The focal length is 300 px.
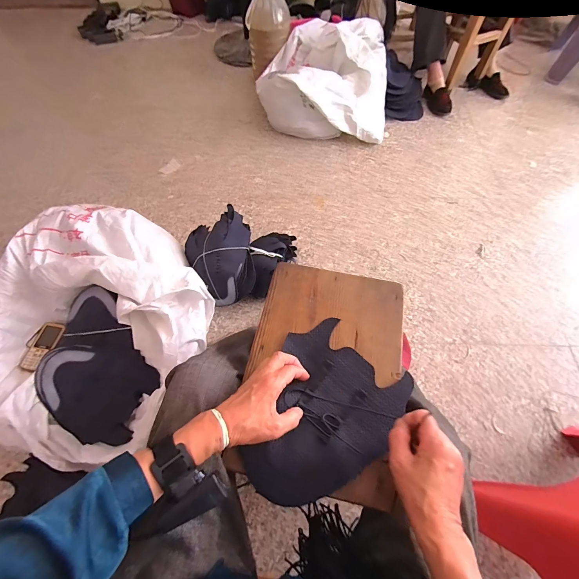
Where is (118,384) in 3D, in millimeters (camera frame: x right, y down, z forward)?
(-395, 220, 684)

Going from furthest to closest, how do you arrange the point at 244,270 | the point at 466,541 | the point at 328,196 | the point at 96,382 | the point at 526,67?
the point at 526,67, the point at 328,196, the point at 244,270, the point at 96,382, the point at 466,541

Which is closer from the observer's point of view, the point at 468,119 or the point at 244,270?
the point at 244,270

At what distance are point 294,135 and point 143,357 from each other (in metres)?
1.127

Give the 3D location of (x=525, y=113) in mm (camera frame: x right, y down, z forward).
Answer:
(1135, -845, 1421)

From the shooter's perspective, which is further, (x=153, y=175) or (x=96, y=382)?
(x=153, y=175)

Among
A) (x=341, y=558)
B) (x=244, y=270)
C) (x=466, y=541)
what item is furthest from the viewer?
(x=244, y=270)

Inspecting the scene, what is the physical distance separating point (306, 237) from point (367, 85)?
69.9cm

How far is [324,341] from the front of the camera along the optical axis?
1.527 feet

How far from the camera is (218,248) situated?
0.852 m

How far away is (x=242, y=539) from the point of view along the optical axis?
40.1cm

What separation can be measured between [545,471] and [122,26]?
2654mm

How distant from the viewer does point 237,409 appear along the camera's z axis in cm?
34.7

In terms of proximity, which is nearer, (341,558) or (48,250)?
(341,558)

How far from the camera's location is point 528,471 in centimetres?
72.8

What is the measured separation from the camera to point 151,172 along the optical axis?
1.194m

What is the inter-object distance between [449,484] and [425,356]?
24.03 inches

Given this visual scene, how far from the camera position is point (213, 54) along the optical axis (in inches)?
63.03

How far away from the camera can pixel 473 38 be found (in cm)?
126.4

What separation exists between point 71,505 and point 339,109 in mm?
1384

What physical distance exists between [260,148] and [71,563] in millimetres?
1335

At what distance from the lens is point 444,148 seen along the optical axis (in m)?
1.291

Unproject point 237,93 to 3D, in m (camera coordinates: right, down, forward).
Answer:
(-0.258, -0.972, 1.467)
